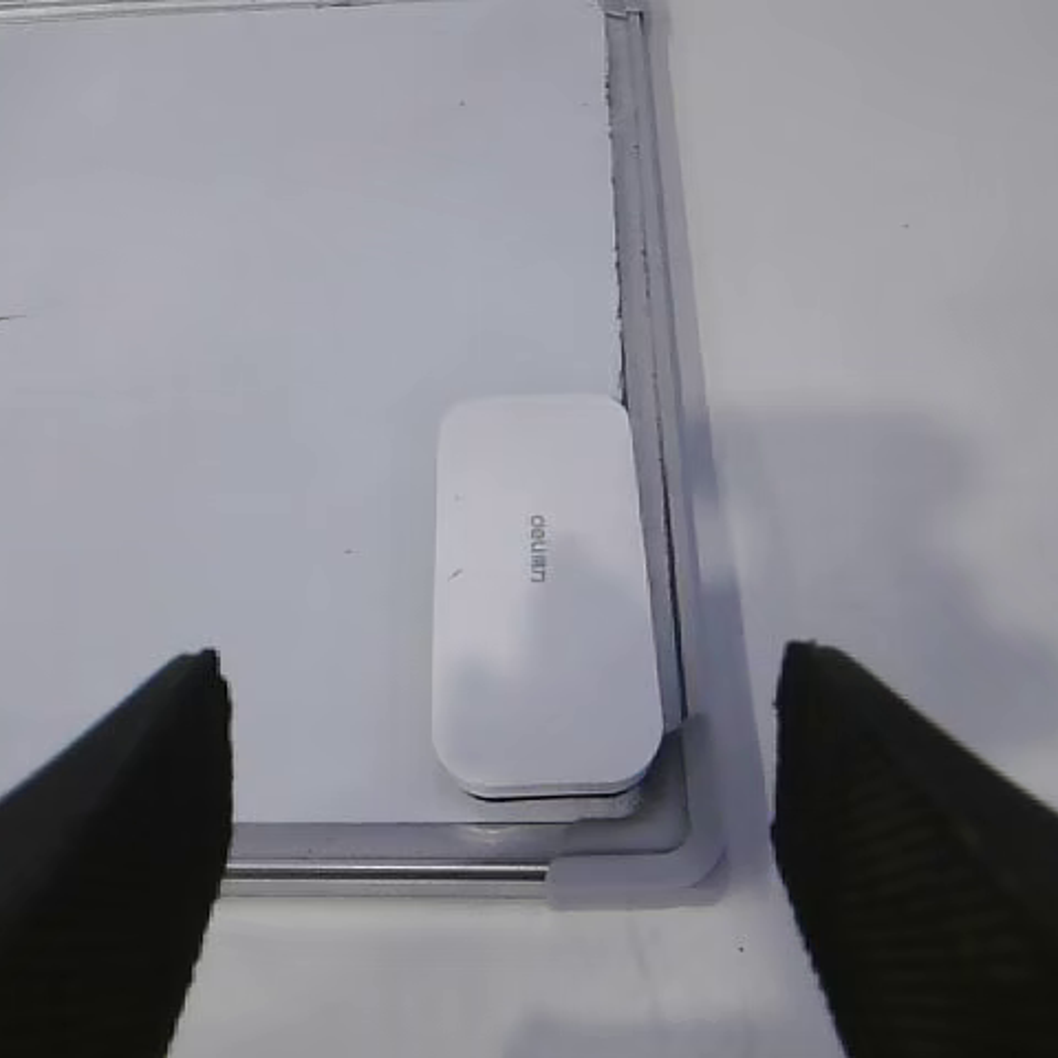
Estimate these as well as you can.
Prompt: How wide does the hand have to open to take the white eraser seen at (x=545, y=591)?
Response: Around 6.2 cm

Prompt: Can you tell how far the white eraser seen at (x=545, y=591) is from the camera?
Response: Around 31.4 cm

